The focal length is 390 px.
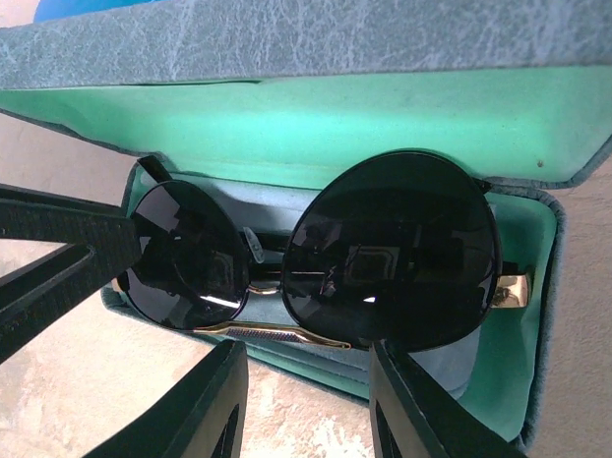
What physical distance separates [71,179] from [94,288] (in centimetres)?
12.1

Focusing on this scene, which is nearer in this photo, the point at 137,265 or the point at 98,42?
the point at 98,42

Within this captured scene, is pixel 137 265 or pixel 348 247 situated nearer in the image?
pixel 348 247

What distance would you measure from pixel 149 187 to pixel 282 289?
0.085m

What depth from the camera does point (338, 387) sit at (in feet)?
0.371

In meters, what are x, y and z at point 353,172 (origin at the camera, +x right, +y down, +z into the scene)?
(0.013, -0.015, 0.103)

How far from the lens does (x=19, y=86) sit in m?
0.087

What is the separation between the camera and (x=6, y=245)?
0.233 m

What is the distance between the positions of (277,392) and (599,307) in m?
0.102

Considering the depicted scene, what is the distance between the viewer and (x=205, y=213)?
132 mm

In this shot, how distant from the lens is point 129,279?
0.144 m

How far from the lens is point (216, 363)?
79 millimetres

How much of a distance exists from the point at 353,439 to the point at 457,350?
0.152 ft

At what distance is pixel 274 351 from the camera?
4.92 inches

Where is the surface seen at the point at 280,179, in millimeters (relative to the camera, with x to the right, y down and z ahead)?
(-8, -17, 129)

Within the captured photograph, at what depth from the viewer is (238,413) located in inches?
3.63

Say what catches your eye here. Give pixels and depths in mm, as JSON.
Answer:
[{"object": "gold-toned temple", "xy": [272, 334], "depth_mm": 121}, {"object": "open grey-blue case", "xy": [544, 290], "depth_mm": 93}]

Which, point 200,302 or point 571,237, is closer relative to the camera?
point 571,237
